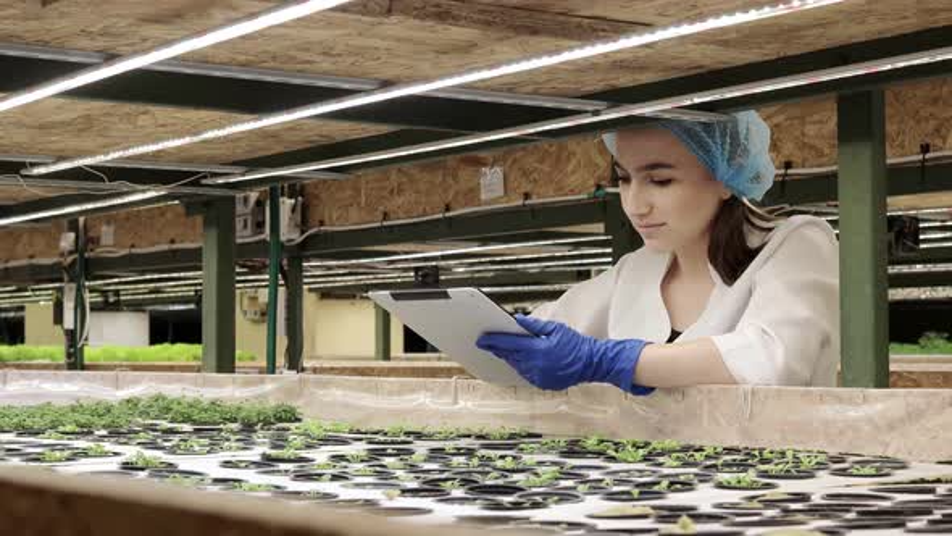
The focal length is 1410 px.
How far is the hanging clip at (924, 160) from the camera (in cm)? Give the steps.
Endpoints: (923, 142), (923, 184)
True size: about 20.3 cm
Apparent size = 184 - 142 = 42 px
Depth = focal length * true size / apparent size = 1410 * 20.3 / 42 = 681.5 cm
